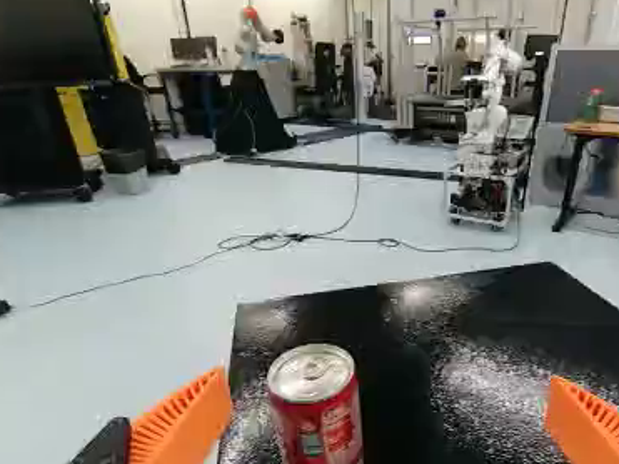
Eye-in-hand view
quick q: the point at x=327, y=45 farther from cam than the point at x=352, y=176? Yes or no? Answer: Yes
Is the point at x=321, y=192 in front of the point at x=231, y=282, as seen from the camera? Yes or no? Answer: No
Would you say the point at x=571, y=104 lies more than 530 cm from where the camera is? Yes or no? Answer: No
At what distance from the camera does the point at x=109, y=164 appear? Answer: 416 cm
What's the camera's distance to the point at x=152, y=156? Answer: 462 cm
